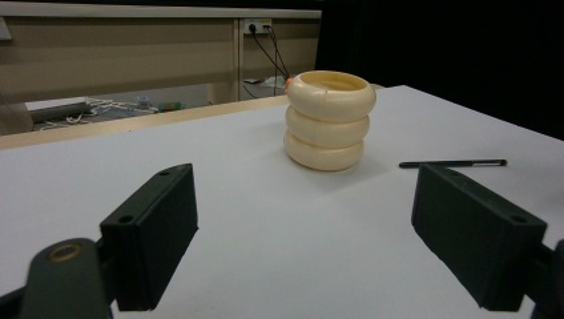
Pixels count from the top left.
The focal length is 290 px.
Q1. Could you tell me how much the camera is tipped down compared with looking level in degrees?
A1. 32

